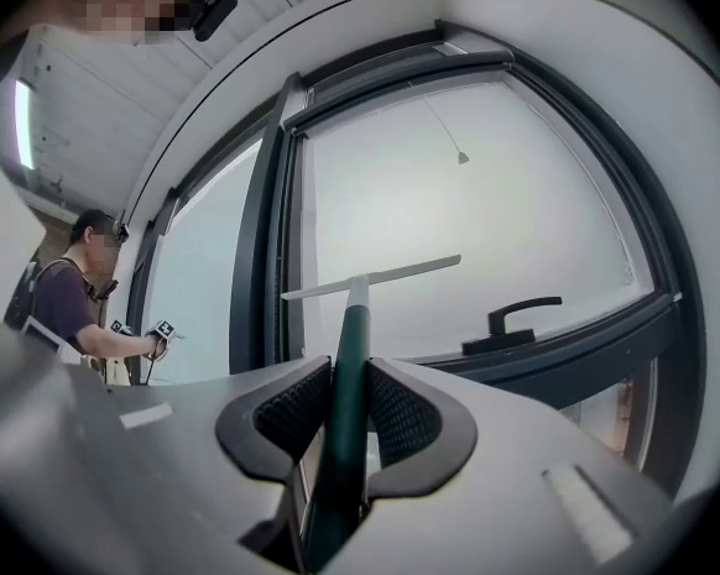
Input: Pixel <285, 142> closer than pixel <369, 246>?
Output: No.
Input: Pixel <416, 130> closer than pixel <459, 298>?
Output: No.
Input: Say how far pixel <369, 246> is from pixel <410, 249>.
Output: Roughly 9 cm.
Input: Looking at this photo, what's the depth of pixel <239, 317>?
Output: Somewhere near 35 cm.
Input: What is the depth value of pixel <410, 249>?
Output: Depth: 36 cm.
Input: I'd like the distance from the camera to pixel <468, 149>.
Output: I'd say 34 cm.
